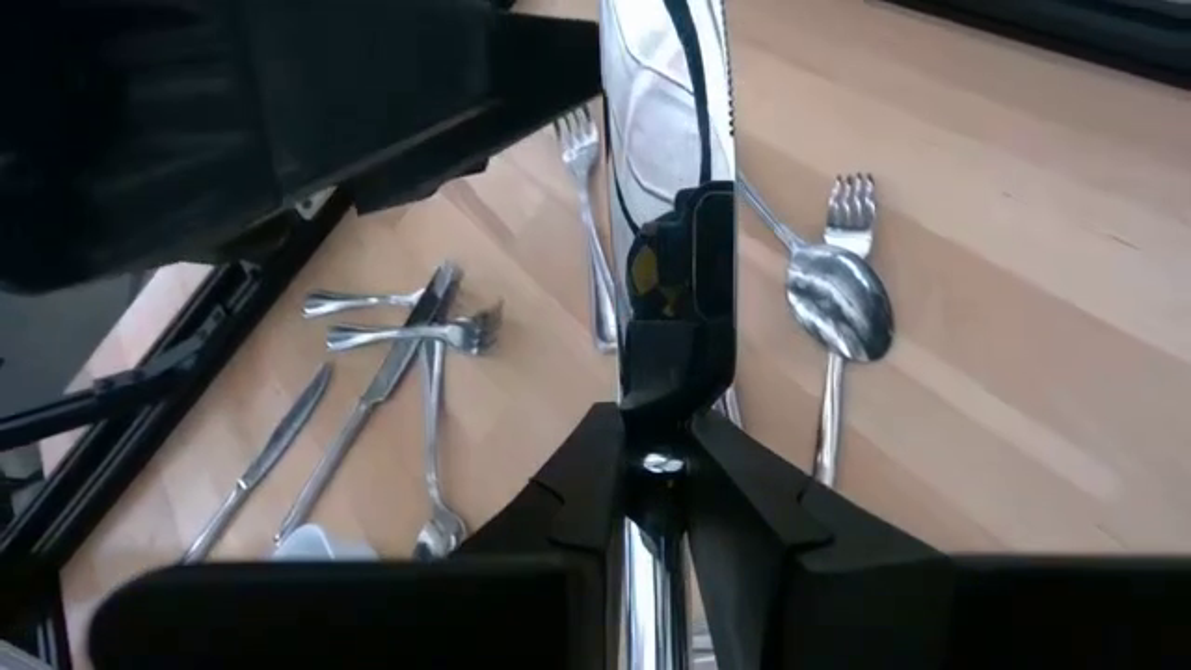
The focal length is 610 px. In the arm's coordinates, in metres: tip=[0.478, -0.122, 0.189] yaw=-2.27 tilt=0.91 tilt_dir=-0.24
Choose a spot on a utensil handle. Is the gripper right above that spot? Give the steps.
Utensil handle: at (832, 389)
Where the gripper would land: (837, 541)
Gap right in the picture: about 0.009 m
Gap up in the picture: about 0.065 m
Picture right, in the arm's axes = (cos(yaw), sin(yaw)) = (cos(-2.27), sin(-2.27)) = (-0.644, -0.765)
Picture up, in the arm's axes = (-sin(yaw), cos(yaw)) = (0.765, -0.644)
Move = gap right * picture right + gap up * picture up = 0.009 * (-0.644, -0.765) + 0.065 * (0.765, -0.644) = (0.044, -0.049) m
New position = tip + move = (0.478, -0.122) + (0.044, -0.049) = (0.522, -0.171) m
Distance to move = sqrt(0.044^2 + (-0.049)^2) = 0.066 m
Lined up (within 0.02 m)? 0.066 >= 0.02, so no
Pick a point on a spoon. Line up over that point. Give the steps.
Spoon: at (838, 296)
Where the gripper would land: (837, 541)
Gap right in the picture: about 0.020 m
Gap up in the picture: about 0.107 m
Picture right, in the arm's axes = (cos(yaw), sin(yaw)) = (cos(-2.27), sin(-2.27)) = (-0.644, -0.765)
Picture up, in the arm's axes = (-sin(yaw), cos(yaw)) = (0.765, -0.644)
Move = gap right * picture right + gap up * picture up = 0.020 * (-0.644, -0.765) + 0.107 * (0.765, -0.644) = (0.069, -0.084) m
New position = tip + move = (0.478, -0.122) + (0.069, -0.084) = (0.547, -0.206) m
Distance to move = sqrt(0.069^2 + (-0.084)^2) = 0.109 m
Lined up to begin with (within 0.02 m)? 0.109 >= 0.02, so no
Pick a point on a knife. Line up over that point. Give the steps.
Knife: at (294, 419)
Where the gripper would land: (837, 541)
Gap right in the picture: about -0.356 m
Gap up in the picture: about 0.102 m
Picture right, in the arm's axes = (cos(yaw), sin(yaw)) = (cos(-2.27), sin(-2.27)) = (-0.644, -0.765)
Picture up, in the arm's axes = (-sin(yaw), cos(yaw)) = (0.765, -0.644)
Move = gap right * picture right + gap up * picture up = -0.356 * (-0.644, -0.765) + 0.102 * (0.765, -0.644) = (0.307, 0.207) m
New position = tip + move = (0.478, -0.122) + (0.307, 0.207) = (0.785, 0.085) m
Distance to move = sqrt(0.307^2 + 0.207^2) = 0.370 m
Lined up to begin with (within 0.02 m)? 0.370 >= 0.02, so no
